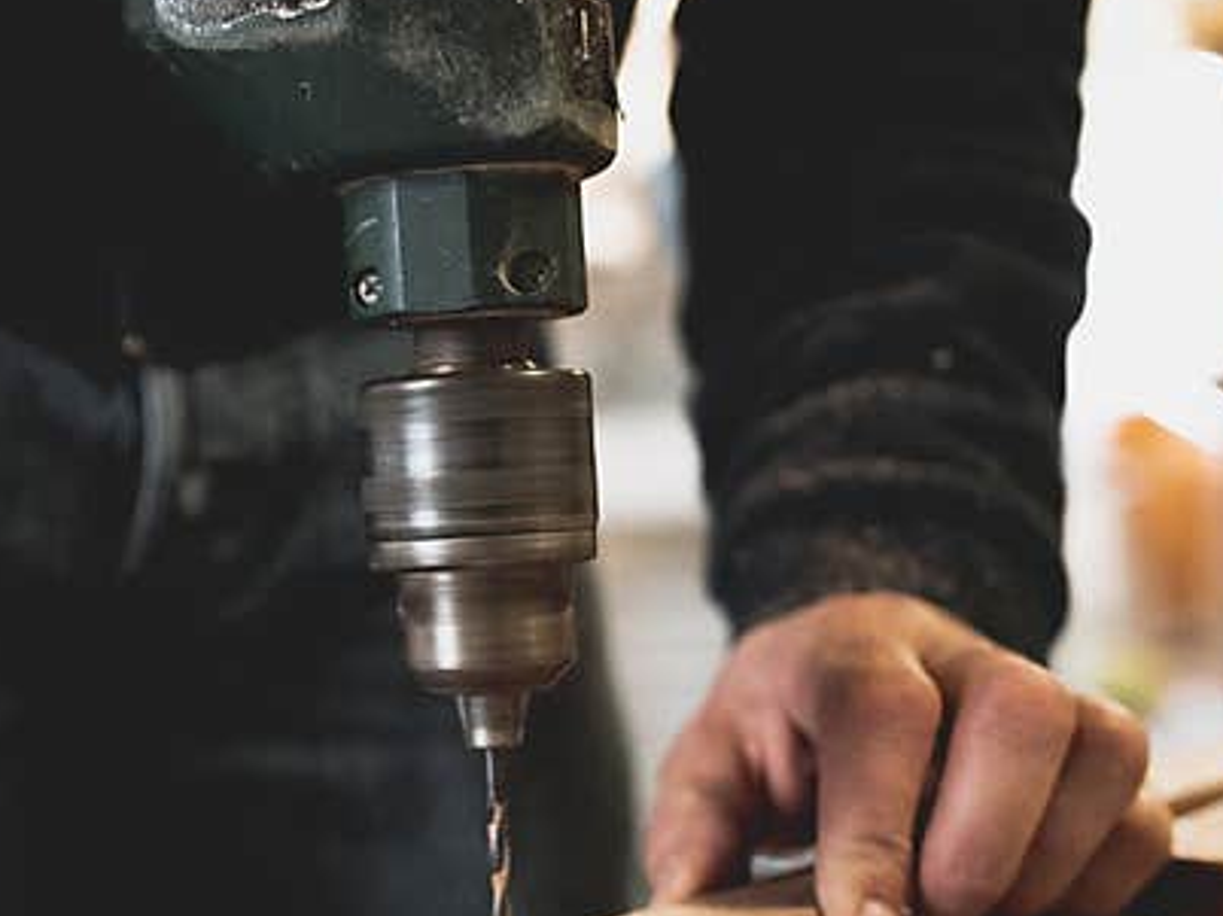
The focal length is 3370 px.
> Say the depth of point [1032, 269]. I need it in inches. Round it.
Roughly 31 in
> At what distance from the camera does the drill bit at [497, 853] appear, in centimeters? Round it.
Roughly 65 cm
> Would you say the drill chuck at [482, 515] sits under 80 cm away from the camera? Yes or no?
Yes
